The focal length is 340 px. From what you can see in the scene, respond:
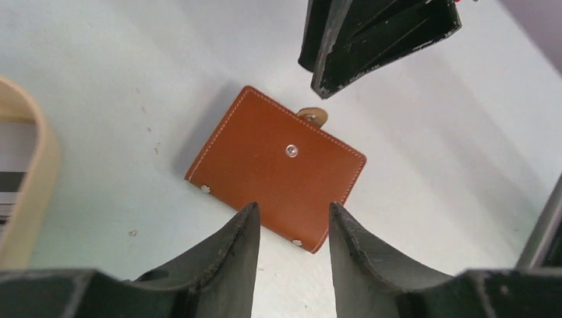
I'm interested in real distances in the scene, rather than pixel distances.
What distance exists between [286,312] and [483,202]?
0.228 metres

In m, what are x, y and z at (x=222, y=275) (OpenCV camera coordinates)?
(-0.013, 0.026, 0.074)

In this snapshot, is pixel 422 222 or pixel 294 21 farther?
pixel 294 21

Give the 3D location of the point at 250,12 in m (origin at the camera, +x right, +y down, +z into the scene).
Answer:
(-0.026, -0.129, 0.300)

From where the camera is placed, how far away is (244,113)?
23.4 cm

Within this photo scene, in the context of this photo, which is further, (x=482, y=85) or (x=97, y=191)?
(x=482, y=85)

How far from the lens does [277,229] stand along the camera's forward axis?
22.9cm

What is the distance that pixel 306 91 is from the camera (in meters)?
0.292

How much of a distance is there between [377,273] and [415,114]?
28.9 cm

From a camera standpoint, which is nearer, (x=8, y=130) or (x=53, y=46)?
(x=8, y=130)

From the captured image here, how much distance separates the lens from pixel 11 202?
0.171 m

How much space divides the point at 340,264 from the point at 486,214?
284 mm

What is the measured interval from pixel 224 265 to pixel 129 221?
0.520 feet

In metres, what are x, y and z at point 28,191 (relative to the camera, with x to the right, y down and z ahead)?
(-0.124, 0.016, 0.168)

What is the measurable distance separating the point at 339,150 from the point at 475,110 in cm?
21.5

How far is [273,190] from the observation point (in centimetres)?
23.0

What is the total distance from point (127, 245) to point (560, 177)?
45.7cm

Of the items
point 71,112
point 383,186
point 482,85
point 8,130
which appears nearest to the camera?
point 8,130

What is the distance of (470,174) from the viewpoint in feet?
1.072

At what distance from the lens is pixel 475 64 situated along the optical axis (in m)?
0.386

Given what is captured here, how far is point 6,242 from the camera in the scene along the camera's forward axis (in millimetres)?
157

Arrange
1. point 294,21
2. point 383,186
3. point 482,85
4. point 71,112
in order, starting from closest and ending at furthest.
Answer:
1. point 71,112
2. point 383,186
3. point 294,21
4. point 482,85

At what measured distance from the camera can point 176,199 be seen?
0.749ft
